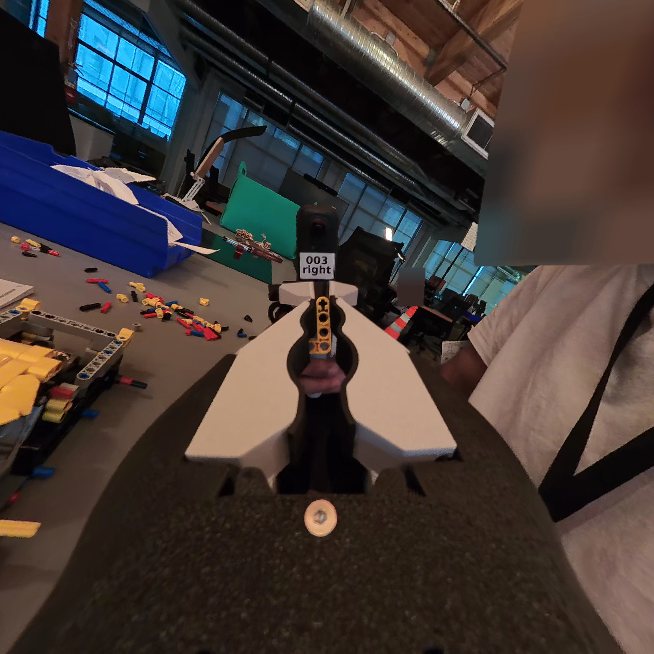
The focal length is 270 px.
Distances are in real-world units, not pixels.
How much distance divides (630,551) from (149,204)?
788 millimetres

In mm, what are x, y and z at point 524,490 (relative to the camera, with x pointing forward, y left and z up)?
(58, -42, -34)

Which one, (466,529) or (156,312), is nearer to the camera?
(466,529)

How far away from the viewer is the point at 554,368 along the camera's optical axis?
0.258 meters

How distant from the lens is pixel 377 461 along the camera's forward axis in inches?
2.73

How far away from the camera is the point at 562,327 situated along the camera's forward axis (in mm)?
275

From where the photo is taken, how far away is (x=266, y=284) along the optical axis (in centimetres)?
77.8

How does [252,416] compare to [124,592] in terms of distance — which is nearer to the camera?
[124,592]

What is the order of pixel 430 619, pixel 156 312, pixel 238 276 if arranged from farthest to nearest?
1. pixel 238 276
2. pixel 156 312
3. pixel 430 619

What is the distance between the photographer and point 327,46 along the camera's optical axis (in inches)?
114.35

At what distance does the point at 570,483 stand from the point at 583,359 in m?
0.106

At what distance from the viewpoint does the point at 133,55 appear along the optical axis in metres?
4.946

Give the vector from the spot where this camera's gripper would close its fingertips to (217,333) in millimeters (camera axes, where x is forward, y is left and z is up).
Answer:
(234, 154, -24)

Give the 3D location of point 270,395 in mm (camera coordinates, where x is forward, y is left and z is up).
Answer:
(79, 16, -20)

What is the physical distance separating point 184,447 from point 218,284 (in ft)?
1.847

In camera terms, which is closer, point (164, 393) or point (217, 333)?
point (164, 393)

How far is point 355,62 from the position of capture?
2.955 metres

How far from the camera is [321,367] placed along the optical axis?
261 millimetres

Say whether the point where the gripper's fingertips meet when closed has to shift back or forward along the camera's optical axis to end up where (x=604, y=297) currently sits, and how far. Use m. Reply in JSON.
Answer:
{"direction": "forward", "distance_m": 0.097}

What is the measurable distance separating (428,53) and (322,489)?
4954 millimetres

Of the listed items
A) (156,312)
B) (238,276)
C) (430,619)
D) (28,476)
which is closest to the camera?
(430,619)

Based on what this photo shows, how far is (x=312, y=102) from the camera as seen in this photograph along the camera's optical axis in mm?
4824

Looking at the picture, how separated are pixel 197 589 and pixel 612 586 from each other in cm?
25.9

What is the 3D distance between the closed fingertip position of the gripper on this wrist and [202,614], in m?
0.127

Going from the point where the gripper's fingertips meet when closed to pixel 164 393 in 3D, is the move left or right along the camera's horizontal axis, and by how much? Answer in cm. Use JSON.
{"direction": "left", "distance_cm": 14.8}

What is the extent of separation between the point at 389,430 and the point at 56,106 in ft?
5.880

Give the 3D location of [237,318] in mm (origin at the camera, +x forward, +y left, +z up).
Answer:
(474, 154, 15)
